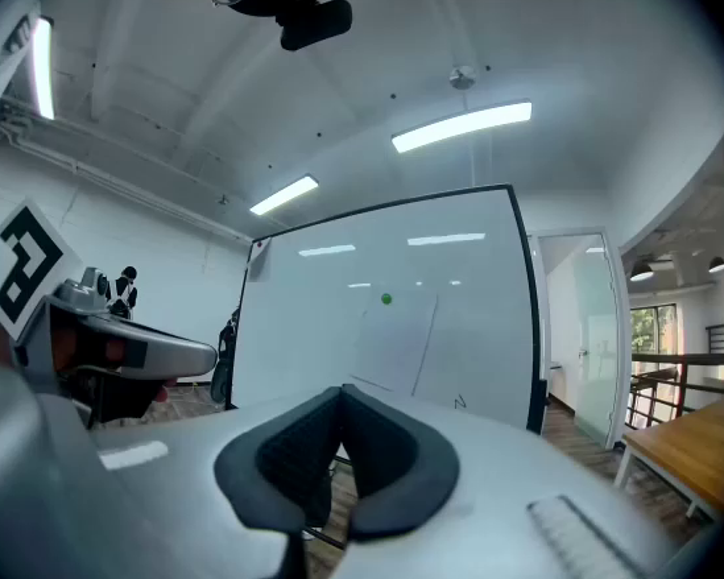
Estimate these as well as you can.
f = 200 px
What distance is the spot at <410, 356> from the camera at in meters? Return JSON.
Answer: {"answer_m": 0.54}
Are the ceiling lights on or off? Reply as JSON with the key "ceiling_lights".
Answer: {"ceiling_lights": "on"}
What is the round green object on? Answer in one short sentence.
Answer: It is on the whiteboard.
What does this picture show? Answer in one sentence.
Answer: A wide-angle view from a gripper with dark jaws, facing a black-framed whiteboard in a bright white room with ceiling lights, a glass door and a wooden table to the right.
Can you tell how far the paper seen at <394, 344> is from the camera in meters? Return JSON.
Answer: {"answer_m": 0.57}
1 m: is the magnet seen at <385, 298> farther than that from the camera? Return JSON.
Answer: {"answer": false}
